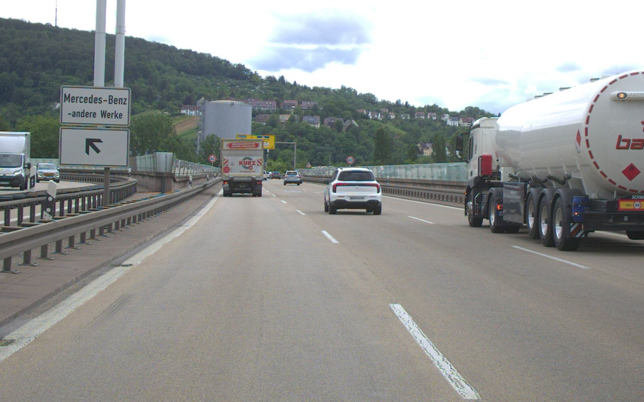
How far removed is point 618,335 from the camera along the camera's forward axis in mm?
12077

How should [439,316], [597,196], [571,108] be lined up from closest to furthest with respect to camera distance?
[439,316], [597,196], [571,108]

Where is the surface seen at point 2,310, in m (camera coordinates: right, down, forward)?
(-3.29, 1.12, 12.86)

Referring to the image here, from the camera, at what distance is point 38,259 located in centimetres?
1789

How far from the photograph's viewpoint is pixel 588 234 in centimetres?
2300

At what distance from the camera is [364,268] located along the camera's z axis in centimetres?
1948

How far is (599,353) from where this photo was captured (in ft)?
35.6

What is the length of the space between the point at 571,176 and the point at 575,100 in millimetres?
1537

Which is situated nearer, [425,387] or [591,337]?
[425,387]

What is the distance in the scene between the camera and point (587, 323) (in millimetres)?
12913

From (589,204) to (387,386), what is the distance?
14.8 m

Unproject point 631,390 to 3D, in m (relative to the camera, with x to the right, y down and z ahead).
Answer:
(2.22, 1.36, 9.02)

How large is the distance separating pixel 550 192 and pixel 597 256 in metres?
3.23

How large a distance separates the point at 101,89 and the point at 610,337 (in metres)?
19.0

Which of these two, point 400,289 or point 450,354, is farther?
point 400,289

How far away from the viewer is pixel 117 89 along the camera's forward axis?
28814 millimetres

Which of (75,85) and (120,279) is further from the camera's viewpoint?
(75,85)

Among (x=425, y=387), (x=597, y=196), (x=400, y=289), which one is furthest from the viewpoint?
(x=597, y=196)

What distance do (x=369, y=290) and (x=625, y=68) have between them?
8.43 m

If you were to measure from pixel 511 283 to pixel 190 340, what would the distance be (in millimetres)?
7146

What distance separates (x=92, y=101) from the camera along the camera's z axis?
94.4 feet

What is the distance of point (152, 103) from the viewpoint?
94.4 feet

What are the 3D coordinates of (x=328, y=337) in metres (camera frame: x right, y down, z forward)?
(0.06, 1.27, 11.67)
